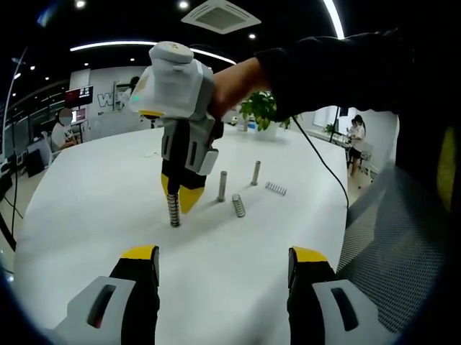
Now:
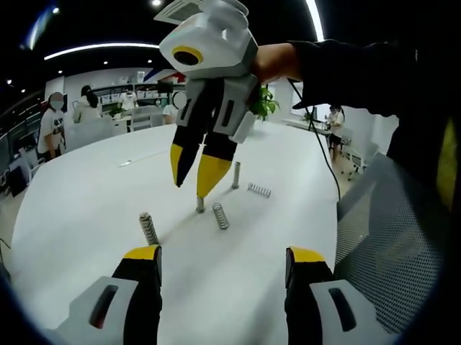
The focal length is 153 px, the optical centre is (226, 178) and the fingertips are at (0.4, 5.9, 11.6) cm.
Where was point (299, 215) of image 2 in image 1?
[310, 215]
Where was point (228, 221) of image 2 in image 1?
[245, 211]
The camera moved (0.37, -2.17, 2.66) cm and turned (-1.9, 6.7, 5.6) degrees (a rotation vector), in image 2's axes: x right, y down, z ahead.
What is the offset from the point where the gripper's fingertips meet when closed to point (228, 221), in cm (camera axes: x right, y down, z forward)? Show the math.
Match in image 1: (245, 211)
Lens distortion: small
With the camera's turn undone = (245, 211) rotated by (1.9, -6.7, -5.6) degrees = (230, 204)
Parallax in y = 204 - 221 = -17 px
Pixels from centre = 204 - 178 = 26 px
Depth = (focal length · move down - pixels from centre · move ahead) / parallax = (153 · (-2.17) - 26 · 2.66) / (-17) = (-332.01 - 69.16) / (-17) = -401.17 / (-17) = 23.6 cm
Right of the camera ≈ 0.3 cm
Down from the camera ≈ 6.8 cm
From the fingertips = (right, down, depth) - fingertips = (0.3, 6.8, 23.6) - (0.4, 5.9, 11.6) = (-0.1, 0.9, 12.0) cm
Would closing now pinch that exact spot? no
